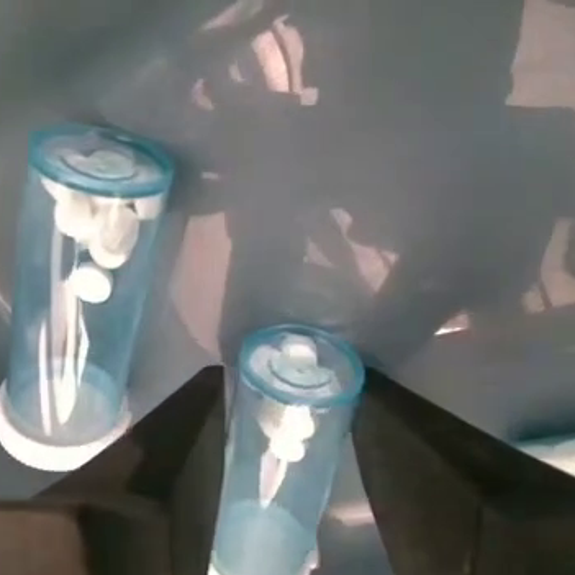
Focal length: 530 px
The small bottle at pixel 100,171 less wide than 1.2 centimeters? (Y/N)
N

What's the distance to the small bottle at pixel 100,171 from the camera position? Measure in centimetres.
about 8.4 centimeters

